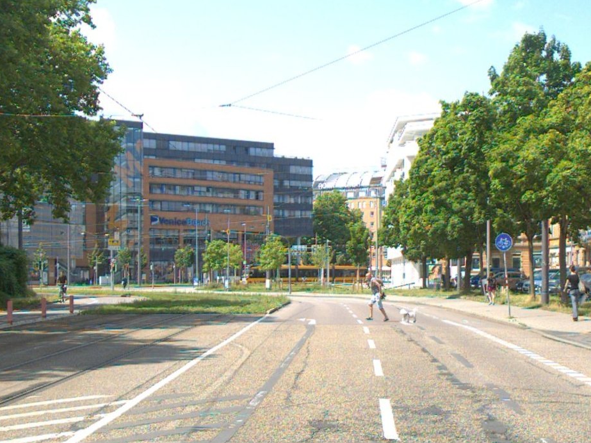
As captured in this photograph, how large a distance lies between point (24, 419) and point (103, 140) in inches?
1822

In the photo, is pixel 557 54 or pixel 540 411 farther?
pixel 557 54

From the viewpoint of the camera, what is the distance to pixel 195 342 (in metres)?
24.8

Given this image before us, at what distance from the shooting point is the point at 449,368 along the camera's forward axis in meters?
17.7

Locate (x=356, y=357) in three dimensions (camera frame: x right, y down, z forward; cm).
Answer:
(117, 250, 1978)

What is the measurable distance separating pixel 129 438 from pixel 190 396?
354 centimetres

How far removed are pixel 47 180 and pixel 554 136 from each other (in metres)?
25.4

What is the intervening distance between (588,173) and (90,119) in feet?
101

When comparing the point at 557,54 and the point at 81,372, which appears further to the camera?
the point at 557,54

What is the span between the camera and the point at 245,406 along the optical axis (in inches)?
494

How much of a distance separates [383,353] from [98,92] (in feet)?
127

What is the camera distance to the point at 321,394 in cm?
1358

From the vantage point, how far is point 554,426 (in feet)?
36.2

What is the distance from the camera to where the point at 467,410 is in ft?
40.1

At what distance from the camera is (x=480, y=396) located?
13585 mm

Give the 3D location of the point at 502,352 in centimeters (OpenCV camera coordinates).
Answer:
(439, 264, 2162)

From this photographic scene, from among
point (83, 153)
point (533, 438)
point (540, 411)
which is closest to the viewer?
point (533, 438)

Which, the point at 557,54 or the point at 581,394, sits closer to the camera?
the point at 581,394

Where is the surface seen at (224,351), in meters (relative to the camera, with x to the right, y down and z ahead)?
(-1.47, 2.57, 21.40)

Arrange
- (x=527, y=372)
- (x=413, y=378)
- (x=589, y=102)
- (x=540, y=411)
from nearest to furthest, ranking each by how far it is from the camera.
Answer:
1. (x=540, y=411)
2. (x=413, y=378)
3. (x=527, y=372)
4. (x=589, y=102)

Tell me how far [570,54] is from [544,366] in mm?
30780

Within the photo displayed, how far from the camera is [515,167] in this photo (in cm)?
3564

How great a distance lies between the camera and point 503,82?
43.0 metres
